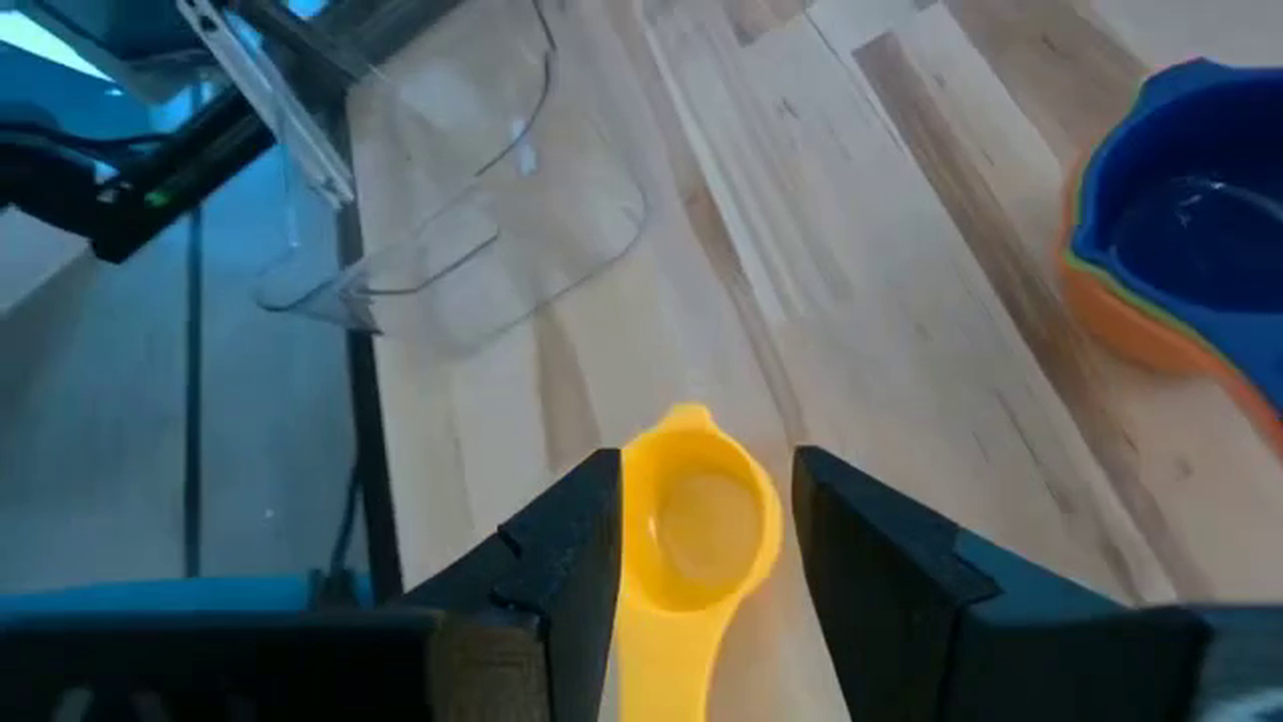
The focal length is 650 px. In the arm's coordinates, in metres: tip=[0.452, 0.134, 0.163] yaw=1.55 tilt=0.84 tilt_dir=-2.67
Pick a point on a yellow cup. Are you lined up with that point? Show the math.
Yellow cup: pixel (690, 526)
Spot straight below the gripper: (886, 549)
Gap right in the image ≈ -0.077 m
Gap up in the image ≈ 0.011 m
Image right, in the arm's axes = (cos(yaw), sin(yaw)) = (cos(1.55), sin(1.55)) = (0.021, 1.000)
Image up, in the arm's axes = (-sin(yaw), cos(yaw)) = (-1.000, 0.021)
Move = gap right × image right + gap up × image up = -0.077 × (0.021, 1.000) + 0.011 × (-1.000, 0.021) = (-0.013, -0.077) m
Goal = tip + move = (0.452, 0.134) + (-0.013, -0.077) = (0.439, 0.057) m
Distance to move = √((-0.013)² + (-0.077)²) = 0.078 m
Lined up (within 0.02 m)? 0.078 ≥ 0.02, so no
